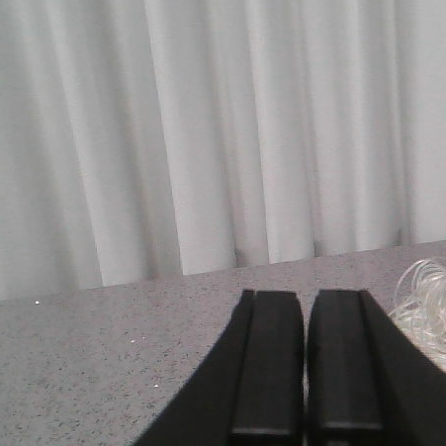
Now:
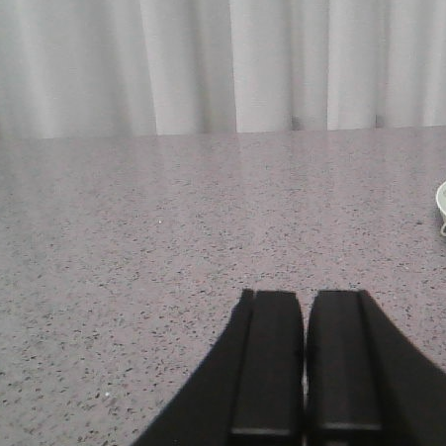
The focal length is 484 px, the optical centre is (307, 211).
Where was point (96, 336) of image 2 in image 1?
out of view
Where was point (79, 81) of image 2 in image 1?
[21, 243]
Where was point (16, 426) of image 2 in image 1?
out of view
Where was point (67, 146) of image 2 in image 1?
[11, 311]
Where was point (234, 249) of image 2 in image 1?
out of view
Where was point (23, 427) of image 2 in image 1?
out of view
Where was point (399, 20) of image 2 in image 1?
[323, 158]
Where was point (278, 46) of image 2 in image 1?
[216, 191]
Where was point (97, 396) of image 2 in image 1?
out of view
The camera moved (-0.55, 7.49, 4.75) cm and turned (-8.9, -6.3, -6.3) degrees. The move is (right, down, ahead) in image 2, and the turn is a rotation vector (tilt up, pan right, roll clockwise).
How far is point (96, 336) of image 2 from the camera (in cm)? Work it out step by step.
In image 1: out of view, so can't triangulate
Depth ≈ 26.4 cm
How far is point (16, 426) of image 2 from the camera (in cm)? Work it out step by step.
In image 1: out of view, so can't triangulate
Depth ≈ 20.7 cm
